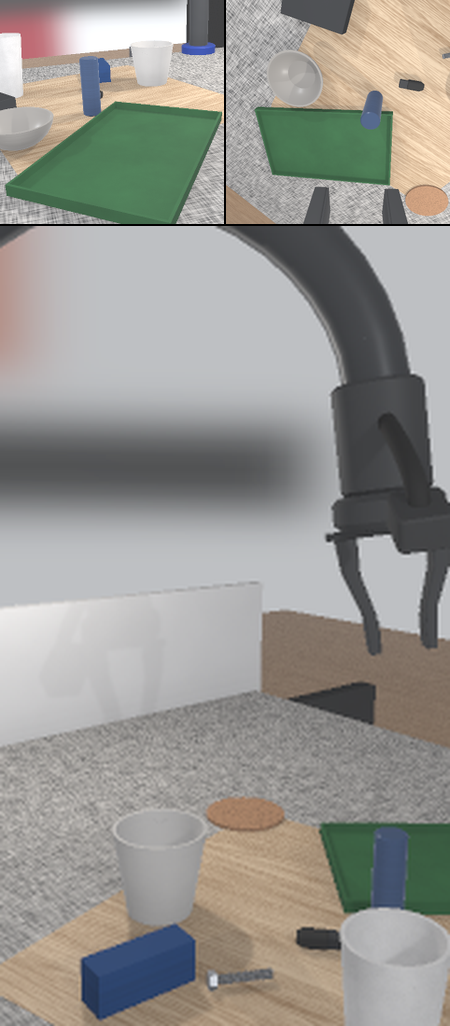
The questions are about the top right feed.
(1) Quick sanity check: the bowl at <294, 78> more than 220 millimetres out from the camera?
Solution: Yes
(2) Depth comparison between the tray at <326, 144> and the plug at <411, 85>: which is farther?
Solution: The tray
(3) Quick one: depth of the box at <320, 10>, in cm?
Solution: 29.5 centimetres
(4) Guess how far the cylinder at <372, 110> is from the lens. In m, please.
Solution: 0.287 metres
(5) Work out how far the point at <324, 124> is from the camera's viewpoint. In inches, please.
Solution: 16.3 inches
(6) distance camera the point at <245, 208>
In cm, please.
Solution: 191.1 centimetres
